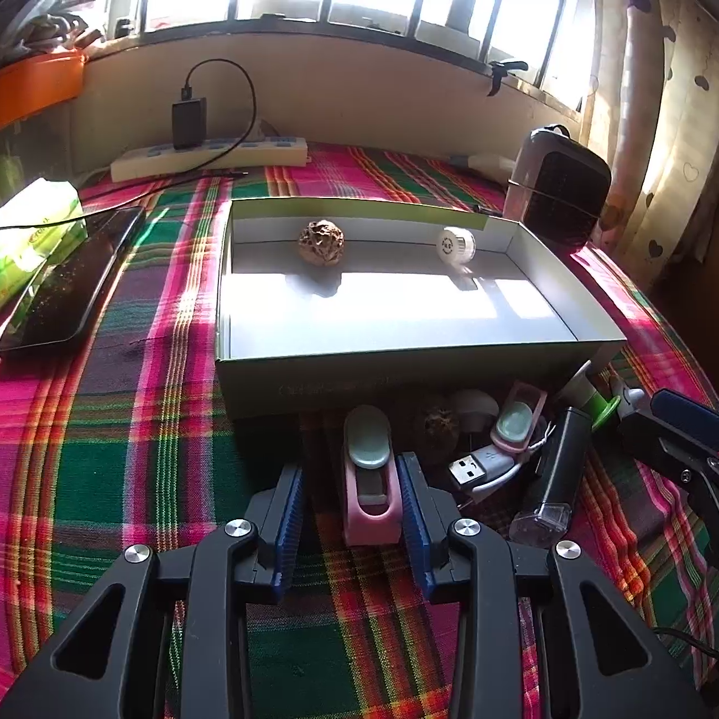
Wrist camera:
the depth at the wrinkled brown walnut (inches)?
7.7 inches
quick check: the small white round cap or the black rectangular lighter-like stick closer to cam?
the black rectangular lighter-like stick
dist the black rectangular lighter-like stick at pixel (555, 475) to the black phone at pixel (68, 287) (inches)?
11.1 inches
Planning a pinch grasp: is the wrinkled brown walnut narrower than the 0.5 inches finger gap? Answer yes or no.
no
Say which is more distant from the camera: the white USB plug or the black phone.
the black phone
